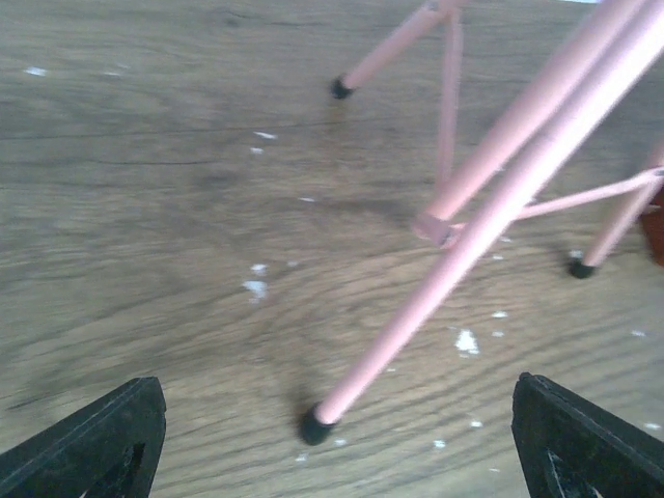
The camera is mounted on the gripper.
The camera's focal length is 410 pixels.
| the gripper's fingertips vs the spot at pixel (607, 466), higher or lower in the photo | Higher |
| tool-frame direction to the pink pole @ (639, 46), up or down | Up |
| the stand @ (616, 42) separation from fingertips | 13.1 centimeters |
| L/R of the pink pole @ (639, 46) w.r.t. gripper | Right |
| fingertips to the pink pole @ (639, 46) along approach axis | 6.1 centimeters |
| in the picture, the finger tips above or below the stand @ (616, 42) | Below |
